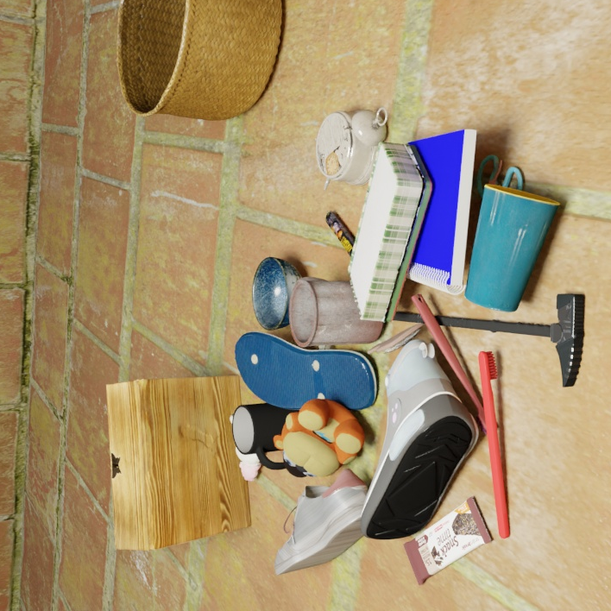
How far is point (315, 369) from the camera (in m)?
1.164
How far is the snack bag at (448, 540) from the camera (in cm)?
97.1
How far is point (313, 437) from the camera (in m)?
1.080
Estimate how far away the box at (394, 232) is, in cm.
97.9
